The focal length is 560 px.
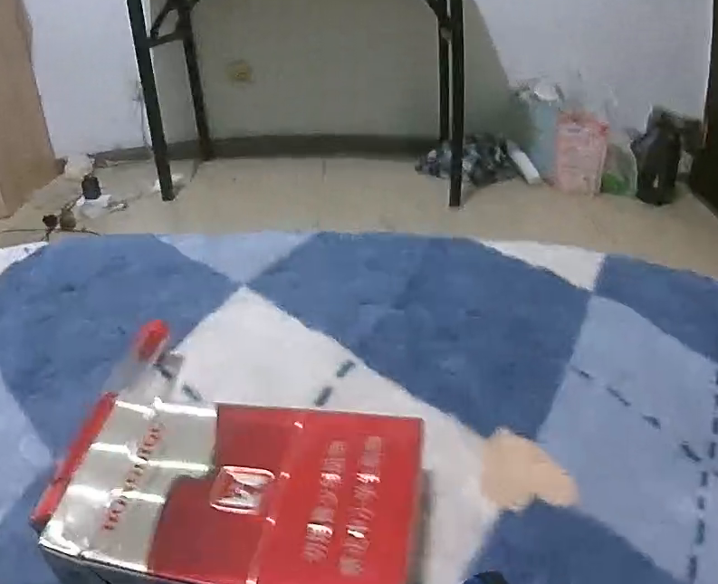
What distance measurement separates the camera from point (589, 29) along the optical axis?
1780 millimetres

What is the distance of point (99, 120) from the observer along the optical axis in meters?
1.931

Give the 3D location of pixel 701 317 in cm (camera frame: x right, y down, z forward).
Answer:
(17.4, 0.1, 25.0)

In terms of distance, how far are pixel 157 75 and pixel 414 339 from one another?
1.944 meters

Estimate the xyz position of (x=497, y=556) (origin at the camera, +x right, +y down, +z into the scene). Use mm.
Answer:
(42, 71, 145)

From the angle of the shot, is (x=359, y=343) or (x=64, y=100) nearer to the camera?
(x=359, y=343)

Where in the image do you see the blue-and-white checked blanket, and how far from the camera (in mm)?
(627, 433), 187 mm

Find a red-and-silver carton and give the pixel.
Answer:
(247, 514)

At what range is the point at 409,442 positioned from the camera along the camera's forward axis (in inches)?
5.88

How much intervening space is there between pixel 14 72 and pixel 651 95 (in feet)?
7.498

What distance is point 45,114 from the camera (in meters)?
1.886

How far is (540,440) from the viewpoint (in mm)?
182

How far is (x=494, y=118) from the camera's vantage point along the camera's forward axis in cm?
197.4

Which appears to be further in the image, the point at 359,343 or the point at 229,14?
the point at 229,14

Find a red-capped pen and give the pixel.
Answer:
[143, 351]

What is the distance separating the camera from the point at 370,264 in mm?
262

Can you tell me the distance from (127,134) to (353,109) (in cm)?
83.1

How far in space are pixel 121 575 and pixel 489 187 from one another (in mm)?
1811

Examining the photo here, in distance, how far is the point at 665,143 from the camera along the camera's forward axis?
179.7cm
